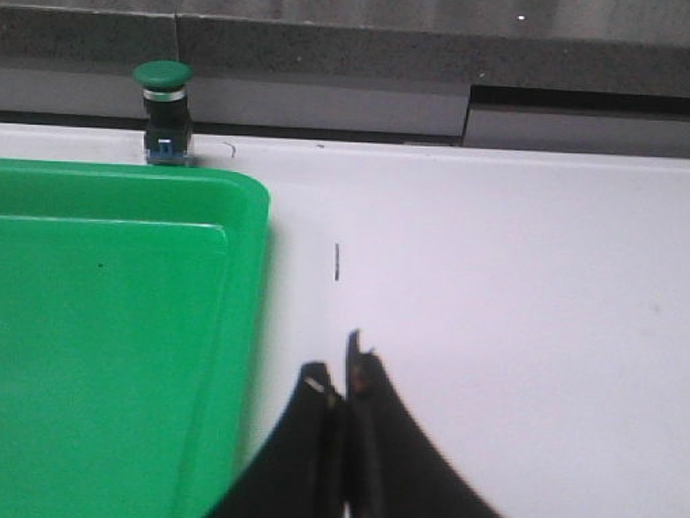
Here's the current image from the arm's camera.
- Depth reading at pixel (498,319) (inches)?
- about 14.7 in
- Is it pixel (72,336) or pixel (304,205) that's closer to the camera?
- pixel (72,336)
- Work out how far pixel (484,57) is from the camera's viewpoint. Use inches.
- about 19.8 in
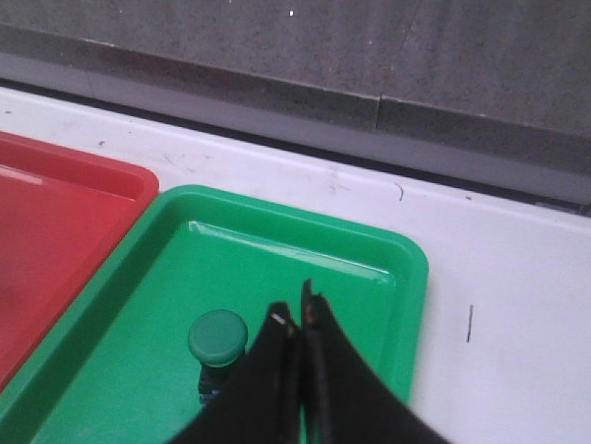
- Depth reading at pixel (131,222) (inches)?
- about 17.1 in
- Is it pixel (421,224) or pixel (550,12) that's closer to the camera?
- pixel (421,224)
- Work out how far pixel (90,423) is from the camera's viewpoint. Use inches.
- about 13.3 in
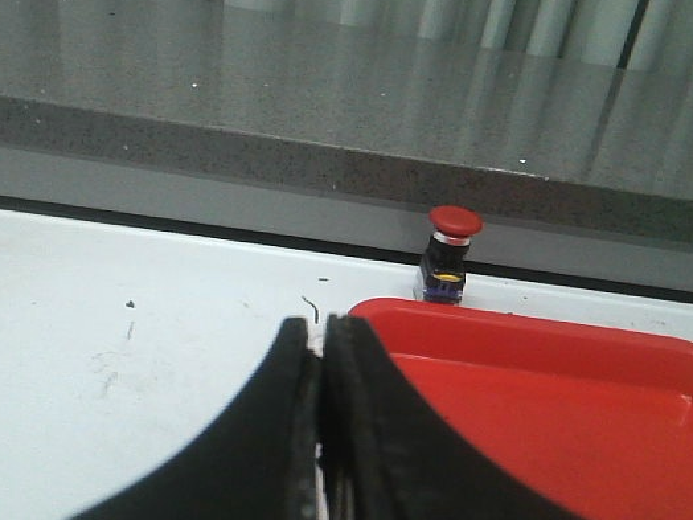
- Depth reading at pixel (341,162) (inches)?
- about 20.2 in
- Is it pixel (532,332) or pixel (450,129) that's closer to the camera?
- pixel (532,332)
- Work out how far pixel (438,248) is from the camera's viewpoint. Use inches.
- about 18.6 in
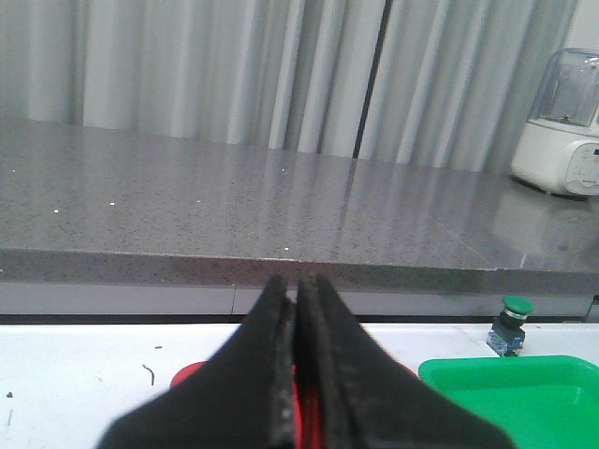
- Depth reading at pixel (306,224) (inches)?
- about 28.3 in
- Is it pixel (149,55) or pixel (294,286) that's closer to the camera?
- pixel (294,286)
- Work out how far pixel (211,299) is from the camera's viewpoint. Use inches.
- about 23.0 in
